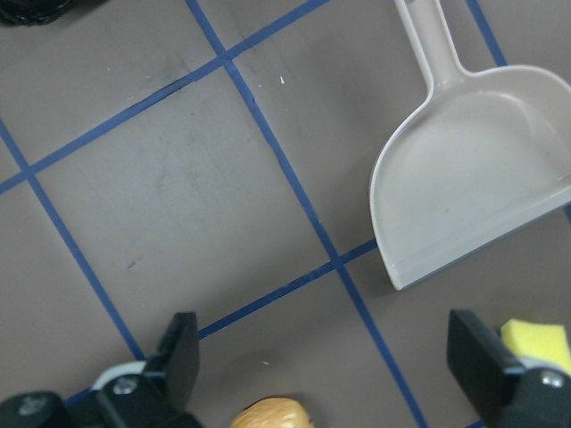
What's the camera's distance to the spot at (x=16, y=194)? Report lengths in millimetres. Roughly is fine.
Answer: 435 mm
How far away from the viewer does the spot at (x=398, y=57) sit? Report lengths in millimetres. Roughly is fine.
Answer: 417 mm
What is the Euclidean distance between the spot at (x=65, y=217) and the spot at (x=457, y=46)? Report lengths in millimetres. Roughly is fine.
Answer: 438 mm
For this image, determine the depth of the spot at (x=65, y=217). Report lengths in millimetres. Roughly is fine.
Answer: 438 mm
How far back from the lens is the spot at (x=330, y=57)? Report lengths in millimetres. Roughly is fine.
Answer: 417 mm
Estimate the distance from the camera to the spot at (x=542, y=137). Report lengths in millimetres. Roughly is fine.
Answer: 419 mm
